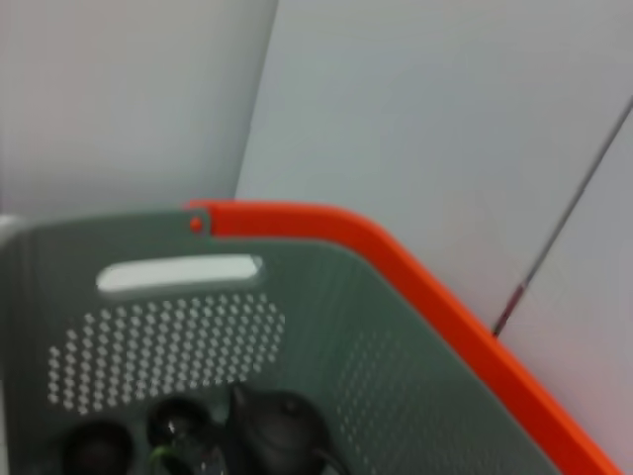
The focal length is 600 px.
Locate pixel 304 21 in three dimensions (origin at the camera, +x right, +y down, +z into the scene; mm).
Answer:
(-18, -212, 579)

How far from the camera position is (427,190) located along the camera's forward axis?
0.482 meters

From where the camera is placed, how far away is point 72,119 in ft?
2.021

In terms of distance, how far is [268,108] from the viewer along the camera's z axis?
0.646 m

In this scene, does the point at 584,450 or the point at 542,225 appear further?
the point at 542,225

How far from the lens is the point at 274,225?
40.8 cm

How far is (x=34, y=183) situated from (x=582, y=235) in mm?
540

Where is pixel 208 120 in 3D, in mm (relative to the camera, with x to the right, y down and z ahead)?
(-128, -136, 672)

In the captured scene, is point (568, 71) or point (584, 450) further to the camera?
point (568, 71)

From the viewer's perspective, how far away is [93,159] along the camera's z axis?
25.62 inches

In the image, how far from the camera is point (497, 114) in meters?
0.421

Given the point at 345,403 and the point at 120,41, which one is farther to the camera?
the point at 120,41

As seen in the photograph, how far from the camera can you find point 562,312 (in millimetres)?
401

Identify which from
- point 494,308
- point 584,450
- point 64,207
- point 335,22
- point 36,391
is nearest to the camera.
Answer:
point 584,450

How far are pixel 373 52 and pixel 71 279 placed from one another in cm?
31.2

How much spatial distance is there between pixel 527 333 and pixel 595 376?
53 mm

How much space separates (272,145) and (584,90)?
13.93 inches

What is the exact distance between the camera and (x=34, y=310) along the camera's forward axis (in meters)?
0.341

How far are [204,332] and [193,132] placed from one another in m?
0.317

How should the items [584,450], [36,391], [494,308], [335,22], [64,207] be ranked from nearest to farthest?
[584,450], [36,391], [494,308], [335,22], [64,207]

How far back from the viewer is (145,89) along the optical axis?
62.6cm

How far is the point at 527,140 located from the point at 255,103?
344 mm

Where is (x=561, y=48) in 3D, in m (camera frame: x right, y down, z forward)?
(0.150, -0.121, 0.381)
